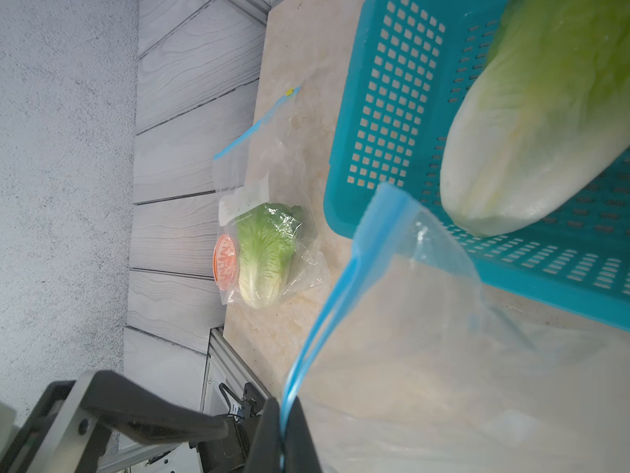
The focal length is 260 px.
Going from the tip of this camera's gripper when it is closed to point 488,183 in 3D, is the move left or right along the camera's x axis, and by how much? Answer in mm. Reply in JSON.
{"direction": "right", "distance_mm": 126}

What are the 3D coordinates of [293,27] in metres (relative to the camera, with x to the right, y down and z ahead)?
(-0.042, -0.353, 0.499)

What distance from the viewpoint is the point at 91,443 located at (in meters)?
0.115

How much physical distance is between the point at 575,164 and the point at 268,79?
1.697 ft

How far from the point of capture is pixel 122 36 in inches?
17.31

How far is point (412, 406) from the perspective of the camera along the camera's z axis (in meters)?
0.306

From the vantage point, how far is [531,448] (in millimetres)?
241

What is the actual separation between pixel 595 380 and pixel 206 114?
0.643m

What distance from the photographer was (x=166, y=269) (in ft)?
1.856

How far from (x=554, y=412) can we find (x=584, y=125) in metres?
0.208

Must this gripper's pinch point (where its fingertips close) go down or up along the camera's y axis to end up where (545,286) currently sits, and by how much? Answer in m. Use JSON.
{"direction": "up", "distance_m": 0.029}

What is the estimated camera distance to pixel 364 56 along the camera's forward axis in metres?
0.248

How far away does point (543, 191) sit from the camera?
182 millimetres

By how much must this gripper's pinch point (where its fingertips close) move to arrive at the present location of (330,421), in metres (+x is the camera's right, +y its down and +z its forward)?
(0.030, 0.176, 0.255)

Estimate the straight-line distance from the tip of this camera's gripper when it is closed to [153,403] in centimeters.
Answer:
9.9

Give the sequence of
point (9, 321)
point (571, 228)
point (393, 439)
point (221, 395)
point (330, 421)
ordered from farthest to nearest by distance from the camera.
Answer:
1. point (221, 395)
2. point (9, 321)
3. point (330, 421)
4. point (393, 439)
5. point (571, 228)

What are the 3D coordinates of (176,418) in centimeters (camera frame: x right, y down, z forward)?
(-8.3, 10.1, 14.3)

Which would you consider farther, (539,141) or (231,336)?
(231,336)

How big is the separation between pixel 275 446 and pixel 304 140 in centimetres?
44.6

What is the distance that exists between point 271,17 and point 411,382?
64.8 cm

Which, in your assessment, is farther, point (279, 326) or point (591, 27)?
point (279, 326)

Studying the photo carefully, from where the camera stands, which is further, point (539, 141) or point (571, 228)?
point (571, 228)

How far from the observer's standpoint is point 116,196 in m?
0.482

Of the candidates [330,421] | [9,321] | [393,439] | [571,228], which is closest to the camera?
[571,228]

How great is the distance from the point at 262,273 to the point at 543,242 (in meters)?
0.325

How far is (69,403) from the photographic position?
0.367 ft

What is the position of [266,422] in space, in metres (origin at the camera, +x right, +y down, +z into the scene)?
(-0.014, 0.050, 0.072)
